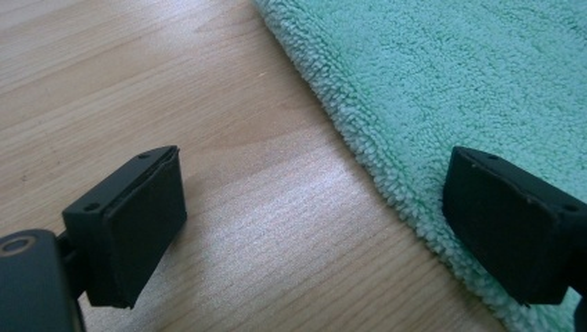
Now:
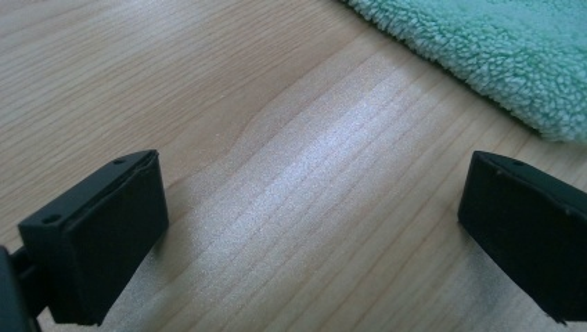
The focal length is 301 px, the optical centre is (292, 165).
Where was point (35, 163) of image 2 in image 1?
out of view
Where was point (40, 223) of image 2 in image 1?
on the gripper
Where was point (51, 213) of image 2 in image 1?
on the gripper
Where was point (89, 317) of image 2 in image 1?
on the gripper
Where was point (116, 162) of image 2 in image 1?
on the gripper
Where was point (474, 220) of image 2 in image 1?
on the gripper
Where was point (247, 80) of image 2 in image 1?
out of view
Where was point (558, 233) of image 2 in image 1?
on the gripper
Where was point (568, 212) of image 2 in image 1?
on the gripper
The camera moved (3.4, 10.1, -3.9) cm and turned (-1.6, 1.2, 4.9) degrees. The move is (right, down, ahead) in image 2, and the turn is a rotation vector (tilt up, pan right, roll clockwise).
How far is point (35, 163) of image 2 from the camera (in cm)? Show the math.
Same point in image 1: out of view, so can't triangulate
Depth by eye ≈ 10.1 cm
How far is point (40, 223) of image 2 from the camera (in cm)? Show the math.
Same point in image 1: it moves with the camera, so can't triangulate
Depth by eye ≈ 5.2 cm
